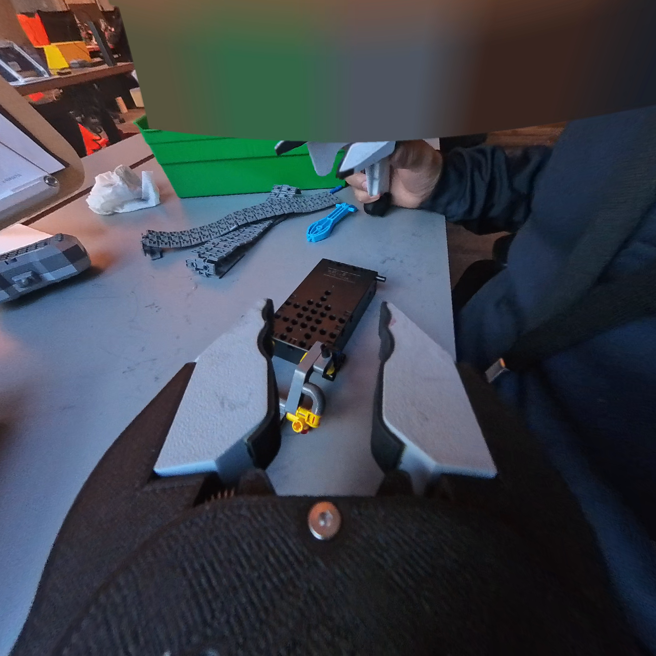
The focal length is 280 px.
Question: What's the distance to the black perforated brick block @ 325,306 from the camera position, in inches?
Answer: Roughly 8.7in.

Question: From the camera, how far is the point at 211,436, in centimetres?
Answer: 6.8cm.

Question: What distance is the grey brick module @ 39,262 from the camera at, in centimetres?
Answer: Around 26.5cm.

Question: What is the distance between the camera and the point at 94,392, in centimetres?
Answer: Approximately 20.8cm.

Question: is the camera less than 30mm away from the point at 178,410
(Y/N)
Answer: N

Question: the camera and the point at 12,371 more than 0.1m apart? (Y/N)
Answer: Y

